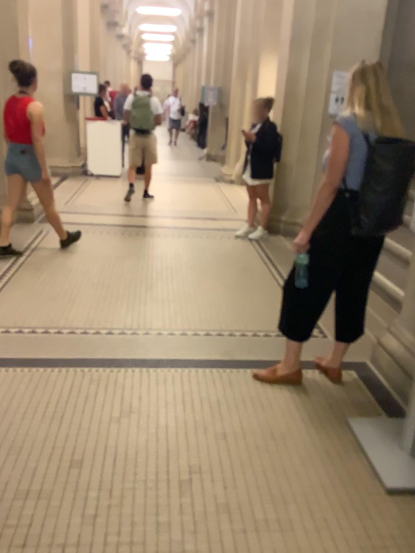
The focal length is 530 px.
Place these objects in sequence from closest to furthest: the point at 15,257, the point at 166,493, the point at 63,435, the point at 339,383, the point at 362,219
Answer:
the point at 166,493 < the point at 63,435 < the point at 362,219 < the point at 339,383 < the point at 15,257

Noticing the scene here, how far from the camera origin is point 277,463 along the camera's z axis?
2.24 m

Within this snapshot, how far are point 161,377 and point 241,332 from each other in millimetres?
783

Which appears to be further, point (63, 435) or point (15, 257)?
point (15, 257)

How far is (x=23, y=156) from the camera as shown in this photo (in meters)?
4.59

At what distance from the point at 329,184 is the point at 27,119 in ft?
9.94

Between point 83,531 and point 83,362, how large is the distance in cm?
125

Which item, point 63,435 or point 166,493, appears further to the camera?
point 63,435

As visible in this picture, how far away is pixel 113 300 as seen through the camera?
3902 millimetres

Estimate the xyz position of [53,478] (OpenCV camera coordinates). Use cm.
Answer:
(-60, 79, 206)

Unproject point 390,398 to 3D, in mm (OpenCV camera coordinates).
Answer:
(947, 631, 2756)

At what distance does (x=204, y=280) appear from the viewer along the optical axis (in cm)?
443

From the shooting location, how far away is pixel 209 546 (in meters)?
1.80

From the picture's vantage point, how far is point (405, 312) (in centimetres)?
343

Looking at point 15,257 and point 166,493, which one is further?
point 15,257

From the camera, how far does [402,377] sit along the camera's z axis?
2773 millimetres

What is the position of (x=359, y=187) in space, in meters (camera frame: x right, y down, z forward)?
(0.73, -0.43, 2.55)

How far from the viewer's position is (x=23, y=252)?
190 inches

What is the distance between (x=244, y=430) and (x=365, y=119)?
156 cm

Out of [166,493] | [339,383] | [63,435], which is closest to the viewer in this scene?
[166,493]

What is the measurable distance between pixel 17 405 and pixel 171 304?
155 centimetres

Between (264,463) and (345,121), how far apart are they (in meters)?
1.63

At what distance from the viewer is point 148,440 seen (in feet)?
7.66
